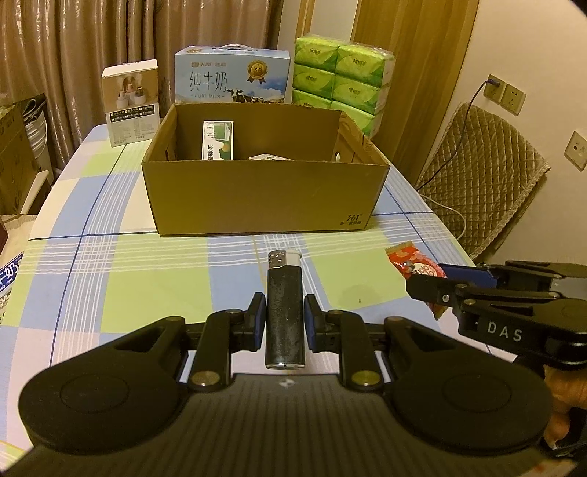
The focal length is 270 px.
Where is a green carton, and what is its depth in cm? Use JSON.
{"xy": [218, 140], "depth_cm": 44.9}
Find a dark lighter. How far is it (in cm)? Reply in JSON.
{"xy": [285, 312], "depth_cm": 14.0}
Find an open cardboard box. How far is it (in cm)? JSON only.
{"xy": [264, 194], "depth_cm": 35.4}
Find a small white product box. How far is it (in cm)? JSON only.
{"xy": [131, 102], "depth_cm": 48.6}
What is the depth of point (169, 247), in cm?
37.0
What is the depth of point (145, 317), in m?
0.286
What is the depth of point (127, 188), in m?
0.443
